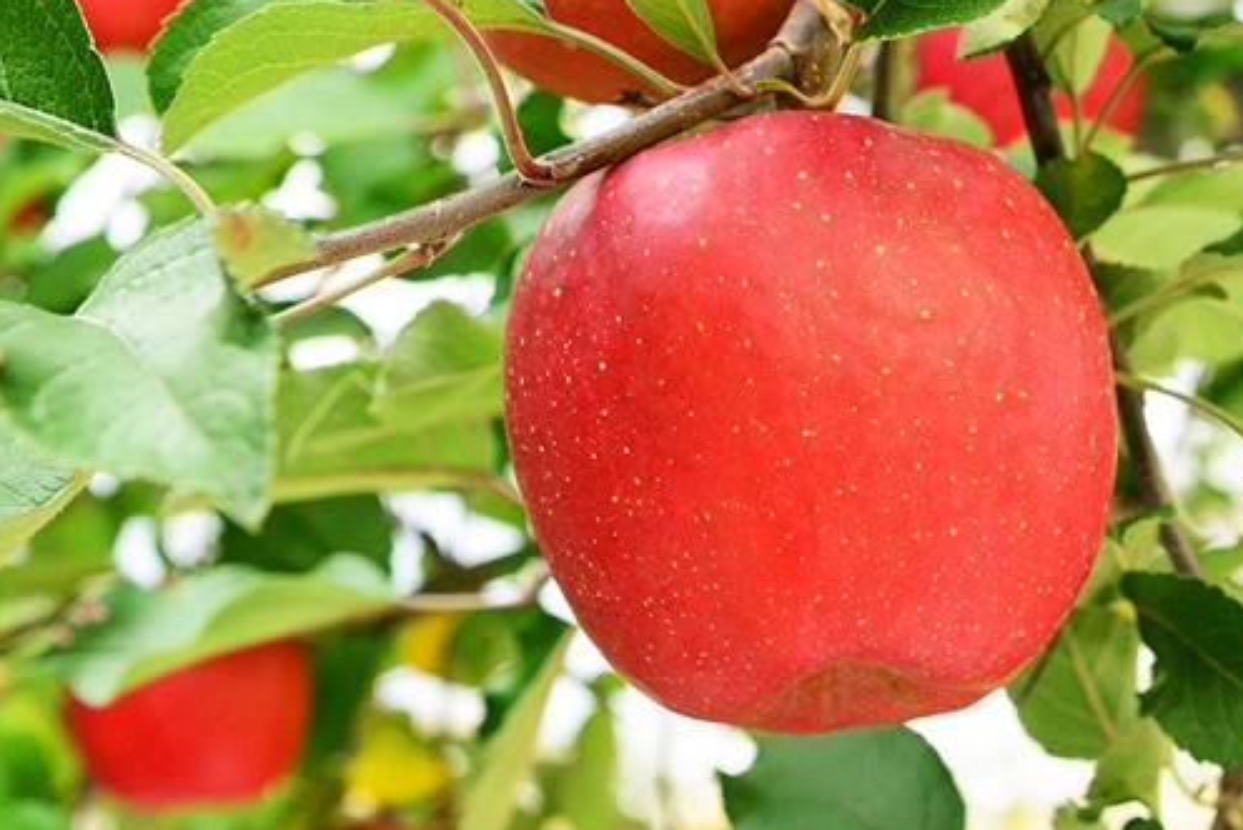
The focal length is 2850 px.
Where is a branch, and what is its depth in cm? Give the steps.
Location: (577, 159)
Edge pixels: (256, 284), (838, 43)
Apparent size = √((838 − 256)² + (284 − 43)²) = 630 px
Physical size ≈ 9.0 cm
Distance from the camera = focal length × physical size / apparent size = 2850 × 9.0 / 630 = 40.7 cm
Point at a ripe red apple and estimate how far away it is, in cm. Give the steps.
Location: (810, 417)
Edge pixels: (630, 161), (996, 683)
Apparent size = √((996 − 630)² + (683 − 161)²) = 638 px
Physical size ≈ 8.8 cm
Distance from the camera = focal length × physical size / apparent size = 2850 × 8.8 / 638 = 39.3 cm
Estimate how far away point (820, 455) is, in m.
0.39
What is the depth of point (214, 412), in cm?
32.2
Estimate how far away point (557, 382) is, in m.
0.40
